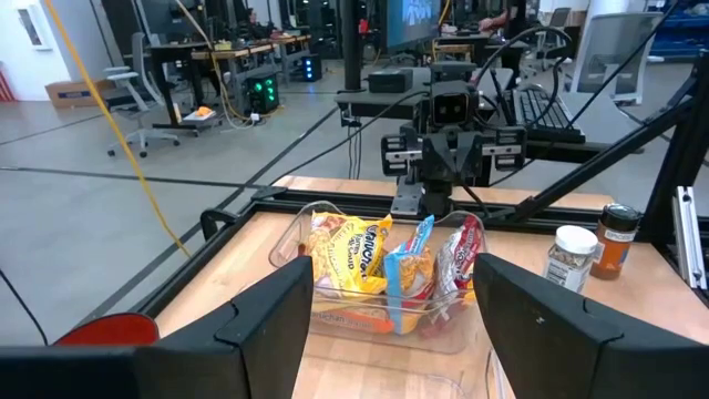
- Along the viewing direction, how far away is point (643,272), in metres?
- Around 0.533 metres.
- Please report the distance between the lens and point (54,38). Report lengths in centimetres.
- The camera is 524.7 centimetres from point (54,38).
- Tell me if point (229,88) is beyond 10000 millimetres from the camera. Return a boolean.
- False
